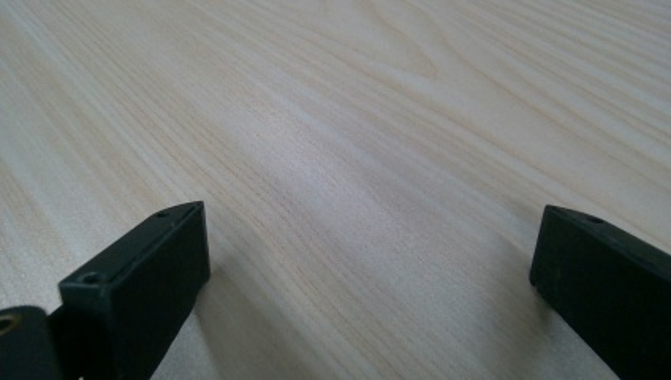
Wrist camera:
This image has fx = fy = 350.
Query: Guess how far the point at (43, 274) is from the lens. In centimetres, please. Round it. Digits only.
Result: 10
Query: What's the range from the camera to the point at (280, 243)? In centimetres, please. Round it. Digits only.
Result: 10
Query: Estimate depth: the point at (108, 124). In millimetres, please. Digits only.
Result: 122
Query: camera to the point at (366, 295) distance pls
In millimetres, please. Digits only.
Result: 95
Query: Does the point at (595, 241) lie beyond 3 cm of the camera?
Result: yes
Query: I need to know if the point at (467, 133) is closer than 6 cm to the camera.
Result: no
